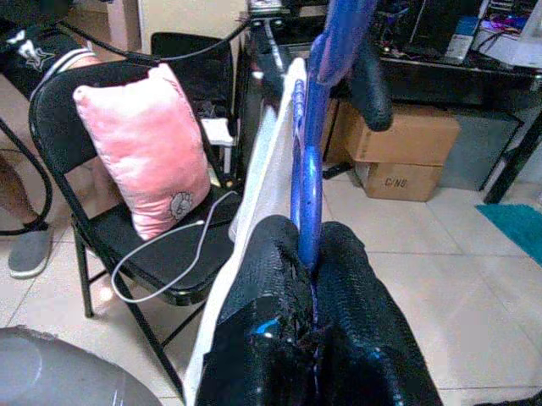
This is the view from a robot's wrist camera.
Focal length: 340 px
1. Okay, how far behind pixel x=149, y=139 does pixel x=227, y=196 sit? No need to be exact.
~11 in
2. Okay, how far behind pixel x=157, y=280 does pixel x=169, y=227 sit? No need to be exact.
~5 in
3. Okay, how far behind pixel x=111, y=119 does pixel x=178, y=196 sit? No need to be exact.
~6 in
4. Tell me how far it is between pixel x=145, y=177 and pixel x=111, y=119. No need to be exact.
~6 in
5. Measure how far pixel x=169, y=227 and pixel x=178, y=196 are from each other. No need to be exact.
~4 in
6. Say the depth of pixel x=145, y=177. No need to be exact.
~31 in
